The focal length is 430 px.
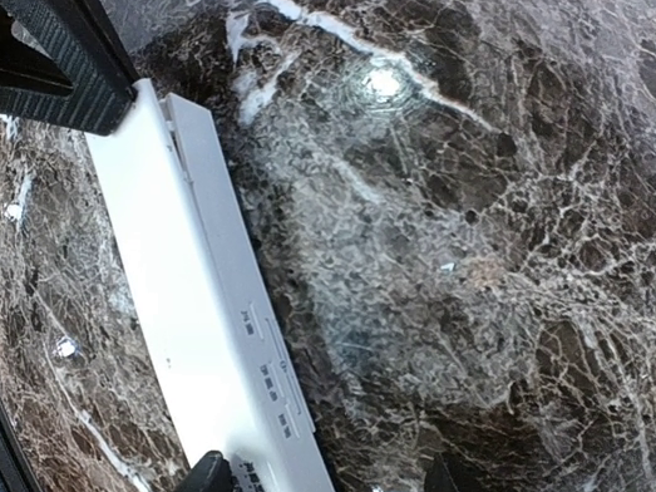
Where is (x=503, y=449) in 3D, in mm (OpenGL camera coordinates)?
(46, -53, -98)

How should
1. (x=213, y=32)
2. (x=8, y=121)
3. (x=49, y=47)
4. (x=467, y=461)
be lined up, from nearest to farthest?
(x=49, y=47), (x=467, y=461), (x=213, y=32), (x=8, y=121)

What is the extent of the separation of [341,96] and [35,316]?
155 millimetres

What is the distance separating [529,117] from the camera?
0.100 meters

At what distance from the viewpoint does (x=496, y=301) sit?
0.331 ft

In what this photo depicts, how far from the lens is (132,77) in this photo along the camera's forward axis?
101mm

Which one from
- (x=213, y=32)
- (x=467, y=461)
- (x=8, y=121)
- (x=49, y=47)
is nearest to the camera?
(x=49, y=47)

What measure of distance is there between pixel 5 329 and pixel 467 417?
7.96 inches

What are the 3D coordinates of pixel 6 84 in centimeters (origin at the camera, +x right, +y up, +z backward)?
(-8.5, 4.3, -8.6)

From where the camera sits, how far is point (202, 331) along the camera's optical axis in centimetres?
9.7

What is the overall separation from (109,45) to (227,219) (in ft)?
0.187

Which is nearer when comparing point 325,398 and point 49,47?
point 49,47

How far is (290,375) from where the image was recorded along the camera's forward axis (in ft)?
0.365

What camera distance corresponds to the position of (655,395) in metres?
0.085

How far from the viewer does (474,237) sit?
0.103 meters

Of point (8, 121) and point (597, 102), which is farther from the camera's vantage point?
point (8, 121)

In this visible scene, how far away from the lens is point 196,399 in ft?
0.321

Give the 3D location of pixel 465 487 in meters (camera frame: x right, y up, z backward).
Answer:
(0.027, -0.048, -0.073)

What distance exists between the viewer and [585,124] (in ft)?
0.312

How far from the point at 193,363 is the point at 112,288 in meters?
0.063

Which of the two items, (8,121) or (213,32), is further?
(8,121)

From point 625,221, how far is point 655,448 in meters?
0.063

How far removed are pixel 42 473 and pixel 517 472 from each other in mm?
205
